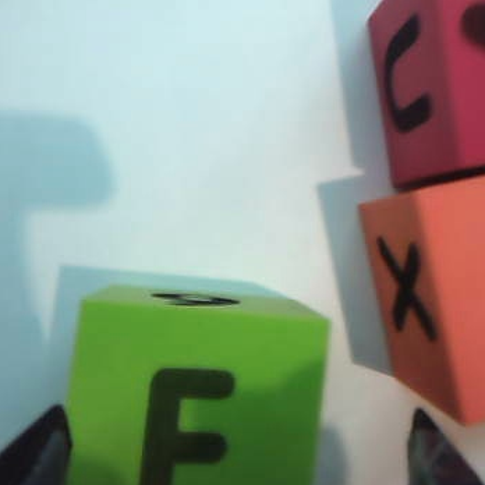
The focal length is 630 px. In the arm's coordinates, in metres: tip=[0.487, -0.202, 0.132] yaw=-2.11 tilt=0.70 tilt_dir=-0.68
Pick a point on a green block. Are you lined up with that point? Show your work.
Green block: pixel (195, 399)
Where the gripper would land if it went straight down: (232, 397)
Gap right in the image ≈ -0.007 m
Gap up in the image ≈ 0.000 m
Image right, in the arm's axes = (cos(yaw), sin(yaw)) = (cos(-2.11), sin(-2.11)) = (-0.513, -0.858)
Image up, in the arm's axes = (-sin(yaw), cos(yaw)) = (0.858, -0.513)
Move = gap right × image right + gap up × image up = -0.007 × (-0.513, -0.858) + 0.000 × (0.858, -0.513) = (0.004, 0.006) m
New position = tip + move = (0.487, -0.202) + (0.004, 0.006) = (0.491, -0.196) m
Distance to move = √(0.004² + 0.006²) = 0.007 m
Lined up (within 0.02 m)? 0.007 < 0.02, so yes
